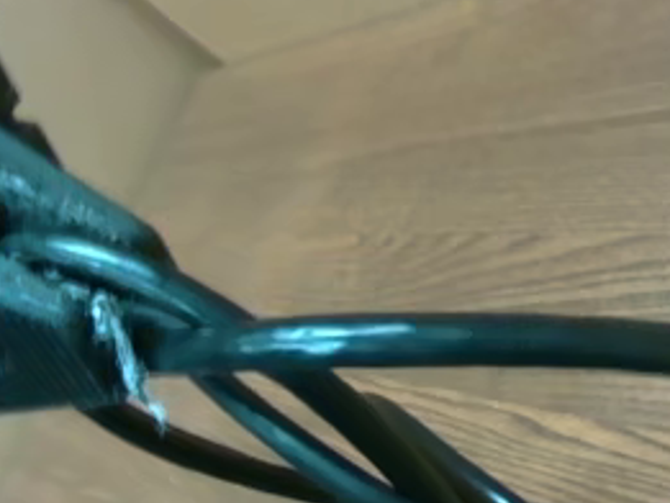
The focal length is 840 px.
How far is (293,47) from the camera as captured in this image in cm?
97.9

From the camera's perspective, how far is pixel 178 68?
44.53 inches

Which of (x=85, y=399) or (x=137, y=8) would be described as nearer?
(x=85, y=399)

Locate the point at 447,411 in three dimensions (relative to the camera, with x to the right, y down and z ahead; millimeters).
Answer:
(74, 106, 547)

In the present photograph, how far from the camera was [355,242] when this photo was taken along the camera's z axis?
0.71 metres

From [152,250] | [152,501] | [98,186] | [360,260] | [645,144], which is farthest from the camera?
[98,186]

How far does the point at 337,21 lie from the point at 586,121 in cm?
39.8

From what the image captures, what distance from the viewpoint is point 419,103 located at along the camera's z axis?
74.1 cm

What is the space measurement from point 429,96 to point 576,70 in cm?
14.9

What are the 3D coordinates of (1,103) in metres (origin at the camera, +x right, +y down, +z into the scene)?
(-0.068, -0.030, 0.171)

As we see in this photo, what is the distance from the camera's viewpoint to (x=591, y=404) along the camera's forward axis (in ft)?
1.56

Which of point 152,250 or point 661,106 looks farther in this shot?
point 661,106

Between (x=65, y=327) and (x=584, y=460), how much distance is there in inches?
16.61

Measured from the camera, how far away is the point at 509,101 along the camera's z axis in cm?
65.8

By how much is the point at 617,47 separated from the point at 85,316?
1.923 ft

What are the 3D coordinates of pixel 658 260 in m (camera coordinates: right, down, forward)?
(0.190, 0.006, 0.492)

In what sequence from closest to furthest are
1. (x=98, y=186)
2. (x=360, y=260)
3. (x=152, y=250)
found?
(x=152, y=250) → (x=360, y=260) → (x=98, y=186)

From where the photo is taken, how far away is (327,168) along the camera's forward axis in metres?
0.80

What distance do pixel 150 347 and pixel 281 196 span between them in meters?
0.74

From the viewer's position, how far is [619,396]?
0.47 m

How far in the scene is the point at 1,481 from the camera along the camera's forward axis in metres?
0.98

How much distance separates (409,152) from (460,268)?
0.15 meters

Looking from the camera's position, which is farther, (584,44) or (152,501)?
(152,501)
